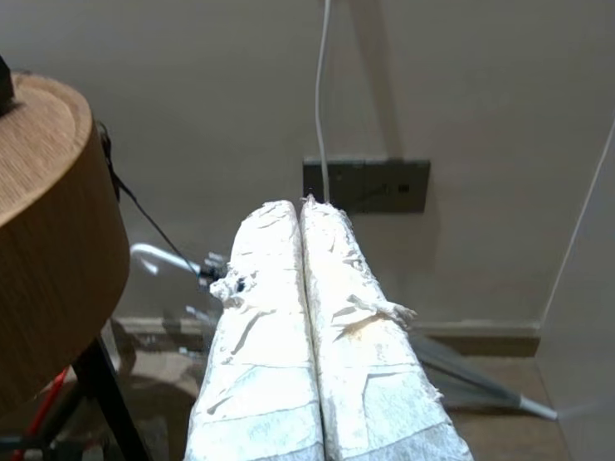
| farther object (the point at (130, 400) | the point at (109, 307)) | The point at (130, 400) |
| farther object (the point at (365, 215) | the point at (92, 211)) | The point at (365, 215) |
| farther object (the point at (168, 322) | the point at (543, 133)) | The point at (168, 322) |
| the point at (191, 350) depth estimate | 98.0 centimetres |
